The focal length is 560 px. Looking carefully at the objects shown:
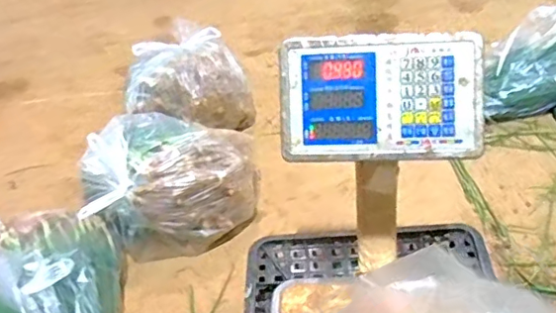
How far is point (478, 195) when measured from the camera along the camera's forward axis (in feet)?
3.703

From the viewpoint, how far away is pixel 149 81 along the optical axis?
1.300 meters

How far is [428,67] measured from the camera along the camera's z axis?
2.142 feet

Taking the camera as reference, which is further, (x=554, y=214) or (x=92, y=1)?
(x=92, y=1)

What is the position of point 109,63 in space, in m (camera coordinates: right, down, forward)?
(-0.481, -0.264, 1.601)

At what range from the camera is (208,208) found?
107.0 centimetres

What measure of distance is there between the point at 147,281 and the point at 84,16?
1.237m

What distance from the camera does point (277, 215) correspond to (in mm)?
1151

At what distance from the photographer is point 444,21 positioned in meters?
1.593

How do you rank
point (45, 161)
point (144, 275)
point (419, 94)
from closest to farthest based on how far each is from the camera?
point (419, 94) < point (144, 275) < point (45, 161)

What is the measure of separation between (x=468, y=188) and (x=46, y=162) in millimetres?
981

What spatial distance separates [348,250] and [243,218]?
0.804ft

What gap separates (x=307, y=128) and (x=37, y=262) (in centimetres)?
58.3

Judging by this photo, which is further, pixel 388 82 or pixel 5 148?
pixel 5 148

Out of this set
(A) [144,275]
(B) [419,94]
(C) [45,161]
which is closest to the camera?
(B) [419,94]

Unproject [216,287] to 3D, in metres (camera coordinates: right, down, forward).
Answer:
(-0.116, 0.246, 1.041)

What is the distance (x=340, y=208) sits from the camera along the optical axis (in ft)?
3.688

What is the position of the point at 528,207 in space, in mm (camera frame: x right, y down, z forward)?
(494, 100, 1091)

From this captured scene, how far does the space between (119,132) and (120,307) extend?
326mm

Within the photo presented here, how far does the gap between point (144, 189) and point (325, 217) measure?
0.363 metres

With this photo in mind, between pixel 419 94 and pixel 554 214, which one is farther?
pixel 554 214

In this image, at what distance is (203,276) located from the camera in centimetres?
105.7

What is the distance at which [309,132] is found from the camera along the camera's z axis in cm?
67.9
